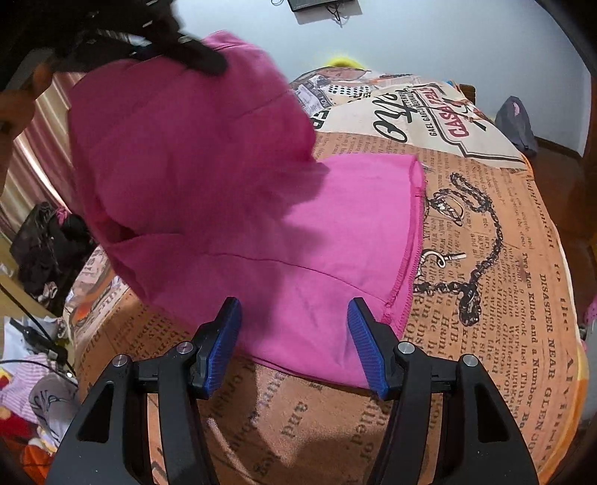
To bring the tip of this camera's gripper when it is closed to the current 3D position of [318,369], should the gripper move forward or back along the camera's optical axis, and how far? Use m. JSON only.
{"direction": "back", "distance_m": 0.033}

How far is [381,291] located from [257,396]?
0.09 meters

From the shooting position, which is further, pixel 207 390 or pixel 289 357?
pixel 289 357

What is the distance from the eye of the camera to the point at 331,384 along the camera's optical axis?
9.5 centimetres

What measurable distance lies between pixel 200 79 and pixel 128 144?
57 mm

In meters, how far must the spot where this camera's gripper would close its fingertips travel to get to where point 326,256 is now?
0.04

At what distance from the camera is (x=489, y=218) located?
0.18m

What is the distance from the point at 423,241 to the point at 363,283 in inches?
3.34

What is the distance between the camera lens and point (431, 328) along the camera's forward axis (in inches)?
4.61

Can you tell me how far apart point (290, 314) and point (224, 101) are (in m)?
0.14

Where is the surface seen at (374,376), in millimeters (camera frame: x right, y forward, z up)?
(29, 68, -45)

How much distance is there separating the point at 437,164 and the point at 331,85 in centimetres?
48.7

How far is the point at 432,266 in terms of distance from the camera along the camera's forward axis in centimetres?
14.8

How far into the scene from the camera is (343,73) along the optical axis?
595 millimetres

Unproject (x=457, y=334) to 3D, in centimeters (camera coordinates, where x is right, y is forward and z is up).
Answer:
(10.7, 11.3, -5.7)

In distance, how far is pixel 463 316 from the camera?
121 mm

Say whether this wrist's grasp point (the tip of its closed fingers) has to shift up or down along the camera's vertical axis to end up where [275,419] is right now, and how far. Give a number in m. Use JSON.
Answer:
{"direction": "down", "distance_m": 0.043}

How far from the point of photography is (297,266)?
13.4 centimetres

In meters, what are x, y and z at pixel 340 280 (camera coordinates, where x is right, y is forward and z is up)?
(0.027, 0.126, -0.019)

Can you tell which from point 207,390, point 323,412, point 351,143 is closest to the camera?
point 207,390

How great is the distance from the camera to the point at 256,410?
87 mm

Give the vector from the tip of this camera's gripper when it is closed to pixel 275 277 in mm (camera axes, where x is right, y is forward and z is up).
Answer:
(-11, 1, 19)

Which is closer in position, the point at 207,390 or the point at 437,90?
the point at 207,390

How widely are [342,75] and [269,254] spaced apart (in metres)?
0.74

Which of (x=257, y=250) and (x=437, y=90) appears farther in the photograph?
(x=437, y=90)

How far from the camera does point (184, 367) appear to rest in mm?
64

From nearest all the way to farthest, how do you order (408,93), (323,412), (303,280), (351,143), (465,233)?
(323,412) → (303,280) → (465,233) → (351,143) → (408,93)
